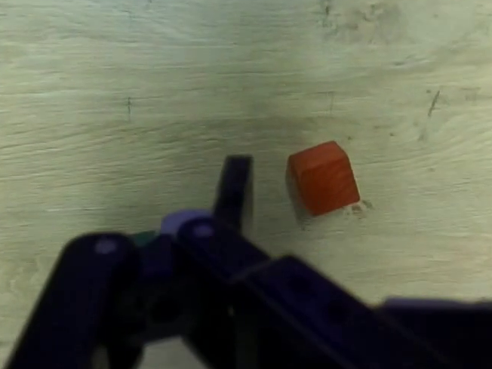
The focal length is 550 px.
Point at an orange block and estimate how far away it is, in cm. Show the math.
Position in the image: (320, 167)
Opposite edges: (312, 147), (333, 209)
Span in pixels = √((333 − 312)² + (209 − 147)²) = 65 px
True span ≈ 5.2 cm
Distance from the camera = focal length × true span / span in pixels = 550 × 5.2 / 65 = 44.0 cm
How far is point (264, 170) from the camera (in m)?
0.45
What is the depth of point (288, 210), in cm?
46.1
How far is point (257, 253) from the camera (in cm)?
10.6
